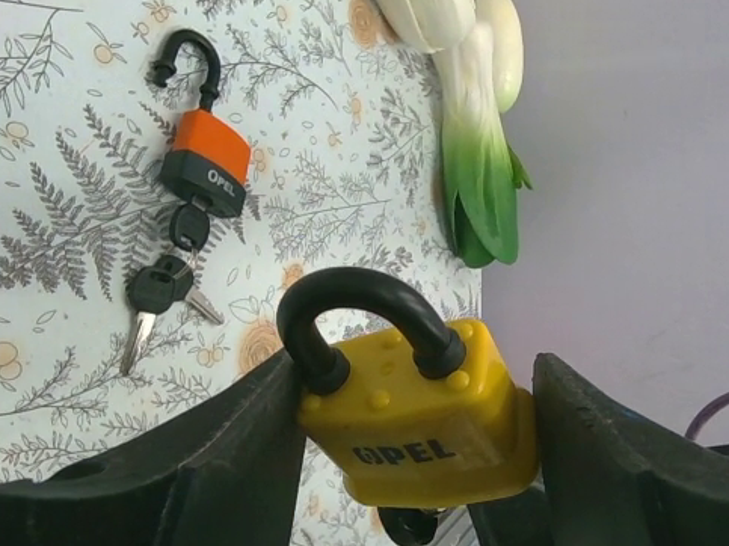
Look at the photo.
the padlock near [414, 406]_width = 4 cm
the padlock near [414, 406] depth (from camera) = 12 cm
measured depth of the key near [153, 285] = 29 cm
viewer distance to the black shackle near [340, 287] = 10 cm
